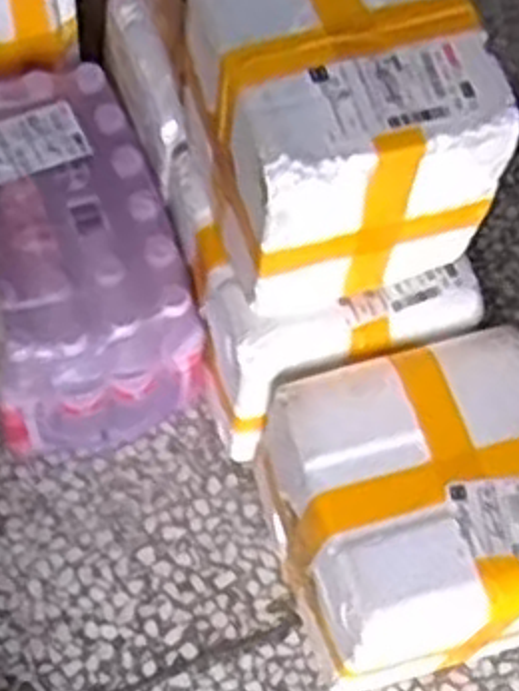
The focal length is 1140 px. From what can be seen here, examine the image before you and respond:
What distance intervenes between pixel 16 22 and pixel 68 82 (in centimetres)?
7.8

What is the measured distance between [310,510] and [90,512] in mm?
355

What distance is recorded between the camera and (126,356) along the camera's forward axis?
1.174 meters

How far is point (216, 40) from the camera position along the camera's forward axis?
960 millimetres

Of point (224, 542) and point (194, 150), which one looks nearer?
point (194, 150)

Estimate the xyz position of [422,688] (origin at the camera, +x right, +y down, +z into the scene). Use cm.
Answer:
(17.9, 37.4, 121.6)

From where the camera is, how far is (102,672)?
120.0cm

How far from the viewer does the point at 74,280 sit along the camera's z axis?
1183 mm

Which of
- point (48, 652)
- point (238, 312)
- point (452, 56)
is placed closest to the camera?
point (452, 56)

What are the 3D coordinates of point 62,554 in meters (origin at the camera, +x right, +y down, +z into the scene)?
(-0.222, 0.234, 1.256)

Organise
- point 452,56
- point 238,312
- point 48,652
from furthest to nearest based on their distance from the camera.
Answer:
point 48,652, point 238,312, point 452,56

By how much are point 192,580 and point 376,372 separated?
0.348 m

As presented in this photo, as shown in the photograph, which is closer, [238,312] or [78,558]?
[238,312]

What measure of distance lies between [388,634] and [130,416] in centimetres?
41.2

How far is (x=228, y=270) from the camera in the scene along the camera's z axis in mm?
1111

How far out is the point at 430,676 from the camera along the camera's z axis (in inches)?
48.16

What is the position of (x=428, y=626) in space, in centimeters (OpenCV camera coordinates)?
(15.5, 25.6, 102.5)

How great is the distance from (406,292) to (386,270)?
4.6cm

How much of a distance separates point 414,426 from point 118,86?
50.5 cm

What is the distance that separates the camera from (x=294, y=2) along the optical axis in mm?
963

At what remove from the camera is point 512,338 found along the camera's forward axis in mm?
1119

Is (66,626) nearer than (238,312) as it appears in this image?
No

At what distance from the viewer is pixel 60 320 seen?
45.52 inches
